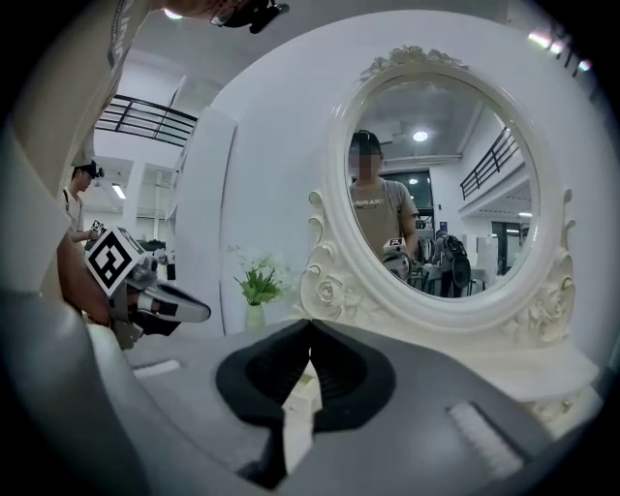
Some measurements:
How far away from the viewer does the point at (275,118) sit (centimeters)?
54.3 cm
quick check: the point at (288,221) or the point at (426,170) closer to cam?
the point at (426,170)
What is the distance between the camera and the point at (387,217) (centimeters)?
28.9 cm
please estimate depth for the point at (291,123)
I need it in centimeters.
48.1 cm
